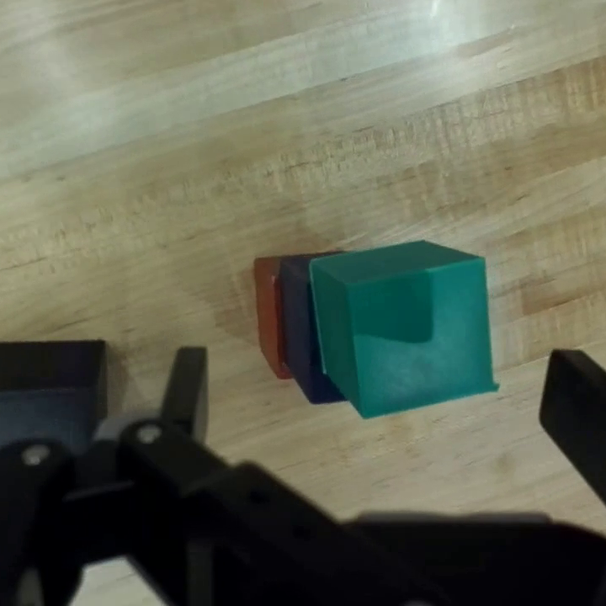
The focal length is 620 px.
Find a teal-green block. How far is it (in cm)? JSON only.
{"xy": [403, 329], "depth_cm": 18.4}
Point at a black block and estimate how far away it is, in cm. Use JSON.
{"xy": [18, 392], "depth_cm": 25.1}
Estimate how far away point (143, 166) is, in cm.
30.5
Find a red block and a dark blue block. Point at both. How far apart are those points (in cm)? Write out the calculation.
Red block: pixel (265, 266), depth: about 30.3 cm
Dark blue block: pixel (299, 314), depth: about 23.9 cm
Offset in the image plane: about 2.6 cm
Depth offset = 30.3 - 23.9 = 6.4 cm
Distance = sqrt(offset in the image plane^2 + depth offset^2) = sqrt(2.6^2 + 6.4^2) = 6.9 cm
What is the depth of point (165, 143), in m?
0.304
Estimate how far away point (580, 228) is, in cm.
35.0
